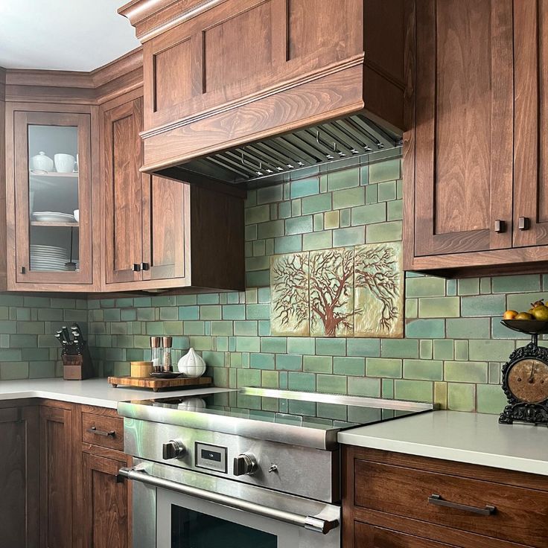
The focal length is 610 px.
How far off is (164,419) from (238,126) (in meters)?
1.04

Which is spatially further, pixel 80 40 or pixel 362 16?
pixel 80 40

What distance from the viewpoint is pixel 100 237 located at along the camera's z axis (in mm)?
3164

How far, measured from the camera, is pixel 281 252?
2.64 meters

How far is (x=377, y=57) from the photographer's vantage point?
1.82 m

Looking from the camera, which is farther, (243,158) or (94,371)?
(94,371)

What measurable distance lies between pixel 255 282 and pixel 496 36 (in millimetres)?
1450

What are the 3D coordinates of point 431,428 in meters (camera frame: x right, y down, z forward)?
(0.44, 0.43, 1.71)

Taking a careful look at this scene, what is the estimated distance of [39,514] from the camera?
2.88 metres

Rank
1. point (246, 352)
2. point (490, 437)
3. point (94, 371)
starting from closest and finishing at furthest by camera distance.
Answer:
point (490, 437), point (246, 352), point (94, 371)

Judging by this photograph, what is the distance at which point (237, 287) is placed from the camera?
9.12 ft

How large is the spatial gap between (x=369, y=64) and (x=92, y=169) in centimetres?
188

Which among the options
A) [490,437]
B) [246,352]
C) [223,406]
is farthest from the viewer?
[246,352]

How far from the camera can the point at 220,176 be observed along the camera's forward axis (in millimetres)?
2658

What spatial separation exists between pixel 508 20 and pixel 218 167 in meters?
1.25

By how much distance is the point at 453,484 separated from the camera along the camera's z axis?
4.73 ft

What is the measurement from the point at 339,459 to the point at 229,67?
1.35 metres

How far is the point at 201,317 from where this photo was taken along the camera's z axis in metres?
3.00

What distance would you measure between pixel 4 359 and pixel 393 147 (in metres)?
2.53

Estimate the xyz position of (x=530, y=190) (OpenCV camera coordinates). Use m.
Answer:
(0.67, -0.22, 1.61)

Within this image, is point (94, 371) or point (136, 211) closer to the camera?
point (136, 211)

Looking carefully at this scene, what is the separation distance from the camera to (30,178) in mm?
3248

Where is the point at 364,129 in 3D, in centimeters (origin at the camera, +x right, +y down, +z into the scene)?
(29, -47, 199)
